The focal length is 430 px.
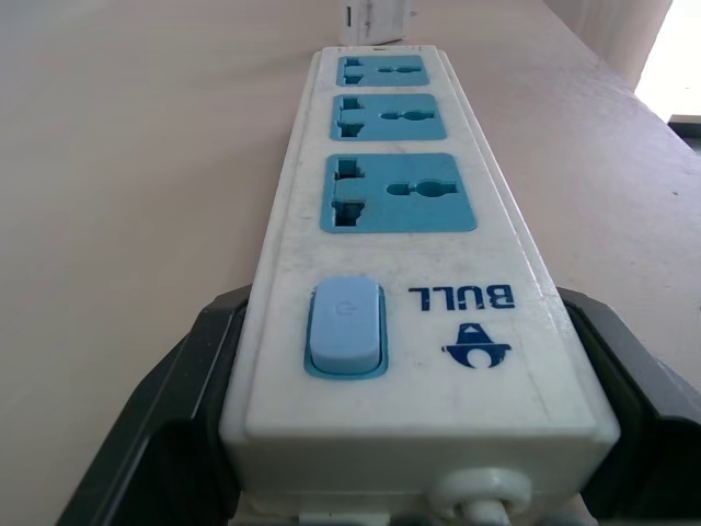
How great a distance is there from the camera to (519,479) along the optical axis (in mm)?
64

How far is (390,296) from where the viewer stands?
0.248 ft

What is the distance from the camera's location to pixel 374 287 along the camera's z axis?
7.4 centimetres

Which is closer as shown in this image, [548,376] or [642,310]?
[548,376]

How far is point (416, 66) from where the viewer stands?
165 mm

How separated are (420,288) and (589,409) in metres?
0.031

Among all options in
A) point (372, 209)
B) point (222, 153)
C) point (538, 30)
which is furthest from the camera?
point (538, 30)

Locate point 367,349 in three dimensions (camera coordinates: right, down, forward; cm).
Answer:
(0.3, 1.3, 6.4)

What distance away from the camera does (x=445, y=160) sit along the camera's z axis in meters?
0.110

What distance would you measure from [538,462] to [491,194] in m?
0.058

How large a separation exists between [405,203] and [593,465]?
59 millimetres

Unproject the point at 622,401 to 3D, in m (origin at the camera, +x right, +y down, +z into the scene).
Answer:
(0.039, 0.019, 0.061)

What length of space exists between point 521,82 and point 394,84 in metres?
0.117

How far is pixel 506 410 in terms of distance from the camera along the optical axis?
0.061m

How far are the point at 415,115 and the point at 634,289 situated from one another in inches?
3.18

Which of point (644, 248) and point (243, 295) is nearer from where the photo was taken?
point (243, 295)

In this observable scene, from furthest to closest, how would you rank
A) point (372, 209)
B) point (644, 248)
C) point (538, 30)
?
point (538, 30) → point (644, 248) → point (372, 209)

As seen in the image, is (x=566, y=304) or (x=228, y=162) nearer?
(x=566, y=304)

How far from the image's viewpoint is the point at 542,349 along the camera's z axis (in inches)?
2.60

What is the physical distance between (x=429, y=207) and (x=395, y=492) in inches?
2.22

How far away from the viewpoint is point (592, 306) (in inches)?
3.00

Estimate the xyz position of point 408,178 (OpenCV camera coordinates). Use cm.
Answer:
(1.4, -2.1, 10.3)

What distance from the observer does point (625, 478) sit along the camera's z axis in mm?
61
